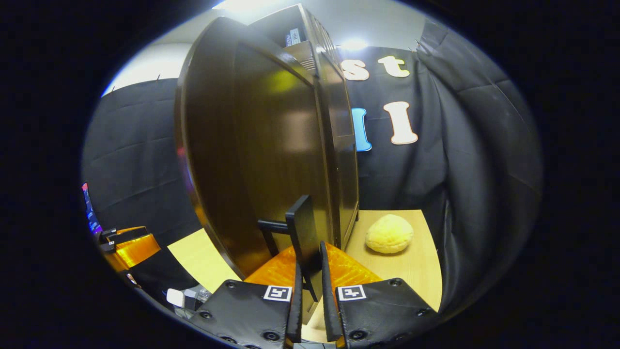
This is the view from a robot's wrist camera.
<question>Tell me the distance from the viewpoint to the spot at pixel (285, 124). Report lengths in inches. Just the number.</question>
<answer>6.3</answer>
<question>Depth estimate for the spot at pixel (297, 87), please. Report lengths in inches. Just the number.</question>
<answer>7.2</answer>
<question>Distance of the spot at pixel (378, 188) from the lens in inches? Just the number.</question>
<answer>35.7</answer>
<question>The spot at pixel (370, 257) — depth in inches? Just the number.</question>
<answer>17.9</answer>
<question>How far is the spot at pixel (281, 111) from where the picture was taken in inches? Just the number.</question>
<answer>5.8</answer>
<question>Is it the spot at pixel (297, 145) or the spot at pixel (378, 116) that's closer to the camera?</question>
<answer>spot at pixel (297, 145)</answer>
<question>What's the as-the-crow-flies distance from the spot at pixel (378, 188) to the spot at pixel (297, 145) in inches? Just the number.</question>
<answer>33.4</answer>
